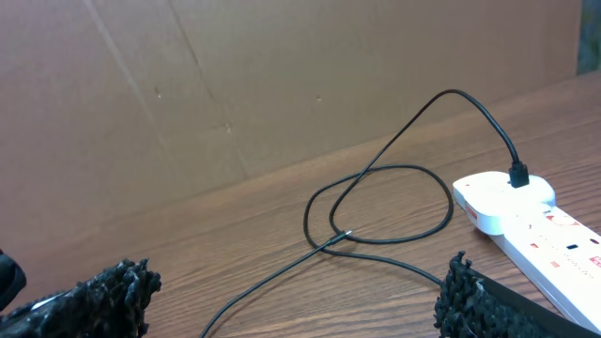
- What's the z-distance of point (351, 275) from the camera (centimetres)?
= 32.6
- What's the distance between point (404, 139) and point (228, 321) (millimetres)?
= 426
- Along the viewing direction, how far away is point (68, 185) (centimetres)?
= 67.8
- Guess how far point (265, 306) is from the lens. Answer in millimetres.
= 330
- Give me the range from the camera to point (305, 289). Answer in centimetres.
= 33.0
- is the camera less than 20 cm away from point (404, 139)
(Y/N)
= N
